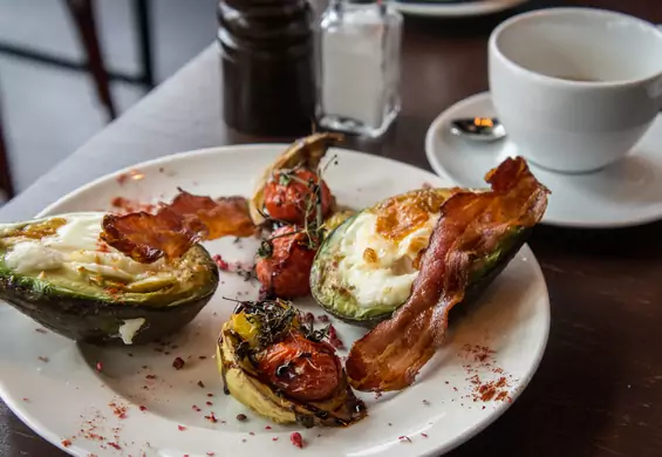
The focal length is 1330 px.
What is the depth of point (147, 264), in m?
0.606
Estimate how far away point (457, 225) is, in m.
0.616
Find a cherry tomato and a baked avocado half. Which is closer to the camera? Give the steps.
Cherry tomato: at (301, 368), depth ~ 55.2 cm
Baked avocado half: at (390, 257), depth ~ 61.4 cm
Comparison: 55.2 < 61.4
Closer to the camera: cherry tomato
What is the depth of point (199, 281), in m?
0.605
